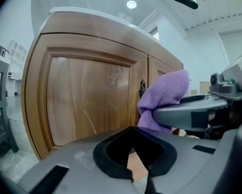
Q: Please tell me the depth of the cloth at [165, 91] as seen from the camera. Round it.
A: About 8 cm
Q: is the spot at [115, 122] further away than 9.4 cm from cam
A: Yep
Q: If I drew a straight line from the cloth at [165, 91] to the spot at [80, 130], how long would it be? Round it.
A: About 17 cm
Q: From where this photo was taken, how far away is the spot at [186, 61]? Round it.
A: About 146 cm
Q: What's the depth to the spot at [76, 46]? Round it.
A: About 10 cm
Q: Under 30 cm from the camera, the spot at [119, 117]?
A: Yep
